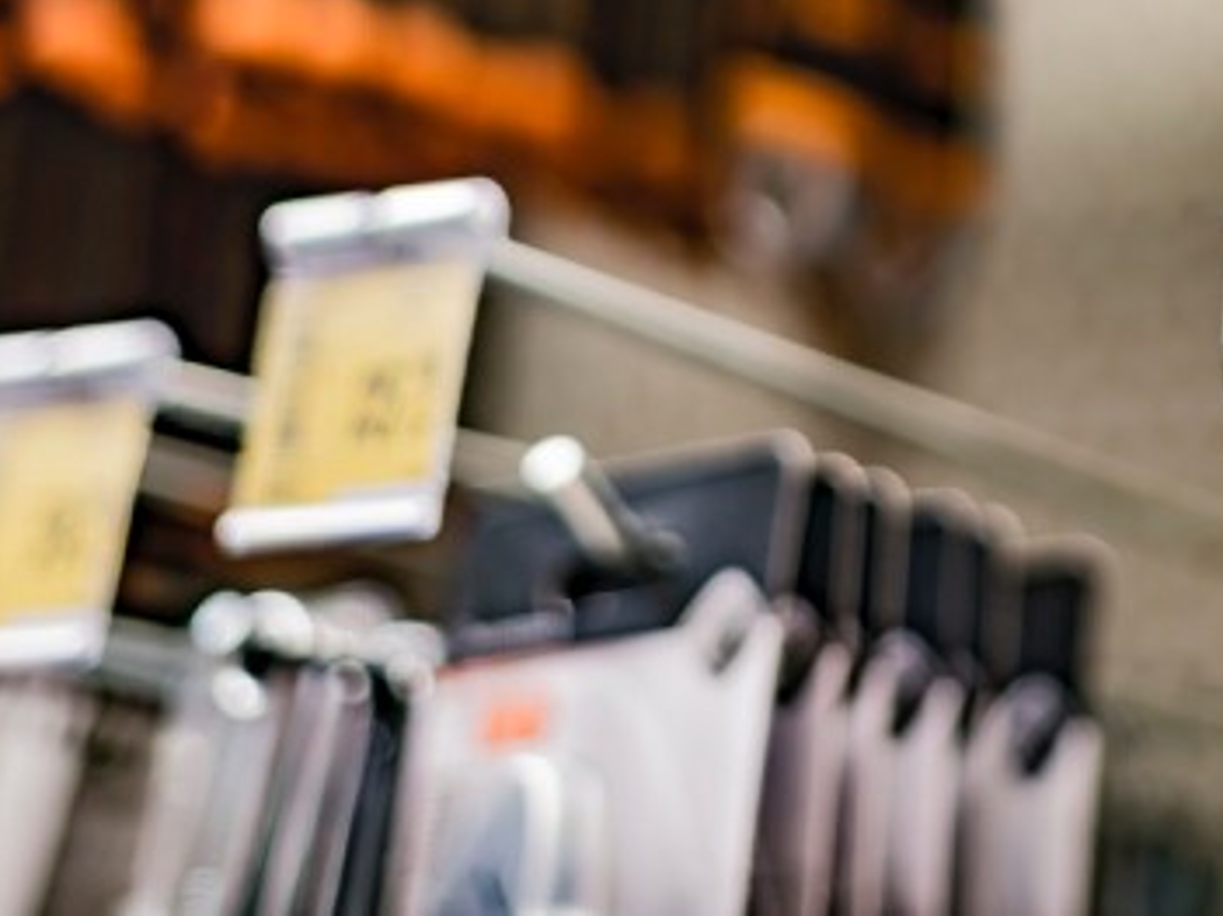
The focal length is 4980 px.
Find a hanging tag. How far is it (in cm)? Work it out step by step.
Location: (360, 367)
Edge pixels: (301, 548), (423, 186)
Apparent span = sqrt((423 - 301)^2 + (548 - 186)^2) = 382 px
Real span ≈ 4.8 cm
Distance from the camera = focal length * real span / apparent span = 4980 * 4.8 / 382 = 62.6 cm
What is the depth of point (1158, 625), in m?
0.793
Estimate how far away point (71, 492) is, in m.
0.668
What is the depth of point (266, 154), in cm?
79.6
